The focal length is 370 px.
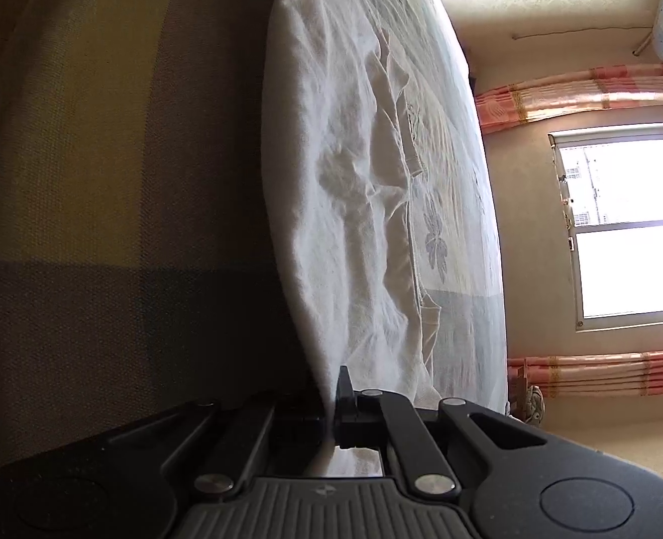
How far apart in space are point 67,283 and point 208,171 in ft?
0.268

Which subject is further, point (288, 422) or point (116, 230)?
point (116, 230)

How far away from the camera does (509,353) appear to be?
2.268 meters

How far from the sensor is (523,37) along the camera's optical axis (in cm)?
202.9

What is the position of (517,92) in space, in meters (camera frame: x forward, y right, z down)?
(2.190, 1.305, -1.261)

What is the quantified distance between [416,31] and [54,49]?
0.690 metres

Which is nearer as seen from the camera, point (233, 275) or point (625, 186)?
point (233, 275)

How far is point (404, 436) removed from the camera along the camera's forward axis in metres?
0.073

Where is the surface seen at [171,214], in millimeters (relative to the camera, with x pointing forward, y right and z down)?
(140, -64, -23)

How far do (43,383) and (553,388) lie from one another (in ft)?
8.332

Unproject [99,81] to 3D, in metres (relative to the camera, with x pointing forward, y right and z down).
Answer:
(0.111, -0.090, -0.075)

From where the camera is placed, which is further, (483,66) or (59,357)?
(483,66)

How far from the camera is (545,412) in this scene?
207.0cm

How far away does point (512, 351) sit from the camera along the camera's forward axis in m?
2.258

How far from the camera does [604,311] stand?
2.048 meters

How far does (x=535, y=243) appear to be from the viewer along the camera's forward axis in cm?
226.1

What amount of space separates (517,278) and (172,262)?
8.309ft

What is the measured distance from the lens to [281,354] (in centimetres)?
18.4

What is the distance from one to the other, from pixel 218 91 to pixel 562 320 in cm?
256.1

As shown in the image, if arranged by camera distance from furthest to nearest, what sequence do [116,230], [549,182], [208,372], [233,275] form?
[549,182]
[233,275]
[208,372]
[116,230]

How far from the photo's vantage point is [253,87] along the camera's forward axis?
187 millimetres

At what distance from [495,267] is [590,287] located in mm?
1607

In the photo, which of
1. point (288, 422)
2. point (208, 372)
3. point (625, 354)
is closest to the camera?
point (288, 422)
